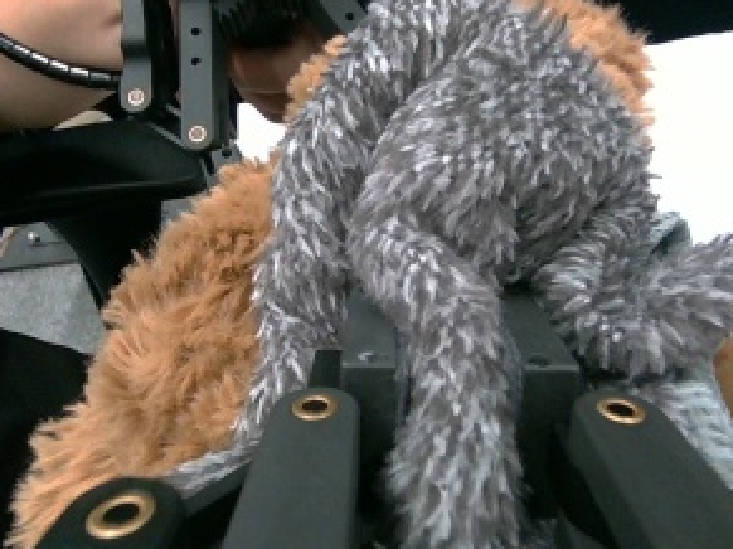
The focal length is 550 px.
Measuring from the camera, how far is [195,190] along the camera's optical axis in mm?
443

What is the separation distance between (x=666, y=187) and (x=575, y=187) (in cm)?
38.0

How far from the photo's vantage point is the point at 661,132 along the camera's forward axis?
1.483 ft

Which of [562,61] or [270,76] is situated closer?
[562,61]

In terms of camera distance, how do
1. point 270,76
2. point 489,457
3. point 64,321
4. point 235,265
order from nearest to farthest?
1. point 489,457
2. point 235,265
3. point 270,76
4. point 64,321

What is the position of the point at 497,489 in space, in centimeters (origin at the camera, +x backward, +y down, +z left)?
(-6.8, 2.7, -1.7)

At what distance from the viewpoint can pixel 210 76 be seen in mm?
176

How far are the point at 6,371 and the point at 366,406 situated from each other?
40.3cm

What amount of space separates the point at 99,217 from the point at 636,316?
0.469 metres

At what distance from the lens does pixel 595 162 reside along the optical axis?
0.303ft

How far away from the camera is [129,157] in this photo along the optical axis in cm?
44.4

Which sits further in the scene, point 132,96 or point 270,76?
point 270,76

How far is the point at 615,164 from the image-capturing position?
94 millimetres

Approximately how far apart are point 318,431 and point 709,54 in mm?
599

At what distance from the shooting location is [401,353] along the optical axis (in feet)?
0.271

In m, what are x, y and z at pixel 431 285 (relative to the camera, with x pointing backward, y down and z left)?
(-0.081, 0.002, -0.010)

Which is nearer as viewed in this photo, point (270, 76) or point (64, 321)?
point (270, 76)

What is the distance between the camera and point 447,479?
6.9cm

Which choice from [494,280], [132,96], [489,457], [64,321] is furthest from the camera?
[64,321]

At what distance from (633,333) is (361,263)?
0.046m

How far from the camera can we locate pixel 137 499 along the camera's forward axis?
0.060 m

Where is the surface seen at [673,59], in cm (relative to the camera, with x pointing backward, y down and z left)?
(-51.1, -20.5, -29.2)
